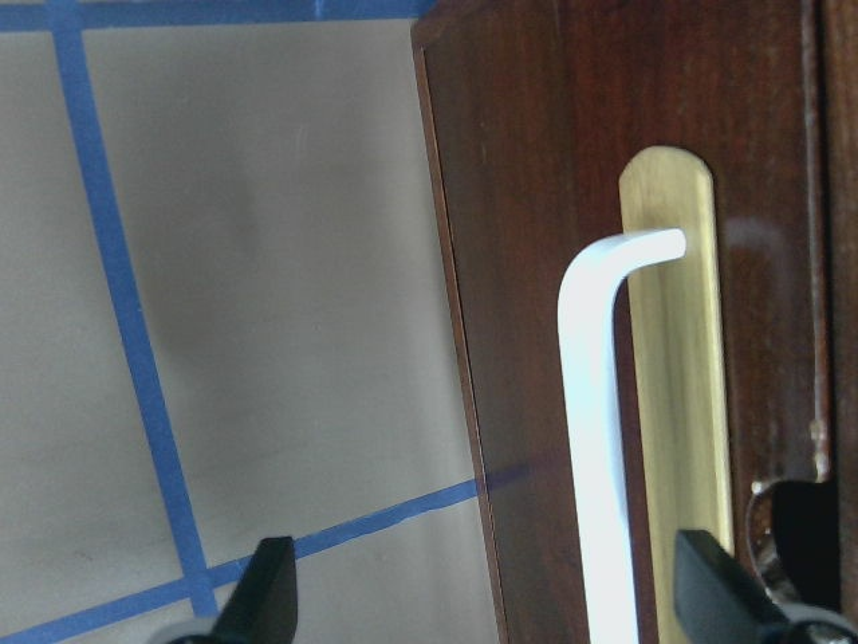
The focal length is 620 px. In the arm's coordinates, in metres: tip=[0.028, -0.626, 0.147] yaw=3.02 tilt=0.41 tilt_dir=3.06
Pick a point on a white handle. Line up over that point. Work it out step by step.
White handle: pixel (594, 275)
Going straight down, the gripper lands at: (337, 419)
Error right in the image ~ 0.024 m
Error up in the image ~ 0.069 m
Image right, in the arm's axes = (cos(yaw), sin(yaw)) = (cos(3.02), sin(3.02)) = (-0.993, 0.121)
Image up, in the arm's axes = (-sin(yaw), cos(yaw)) = (-0.121, -0.993)
Move = error right * image right + error up * image up = 0.024 * (-0.993, 0.121) + 0.069 * (-0.121, -0.993) = (-0.032, -0.066) m
New position = tip + move = (0.028, -0.626) + (-0.032, -0.066) = (-0.004, -0.692) m
Distance to move = sqrt((-0.032)**2 + (-0.066)**2) = 0.073 m
Lined up before moving (within 0.02 m)? 0.073 >= 0.02, so no
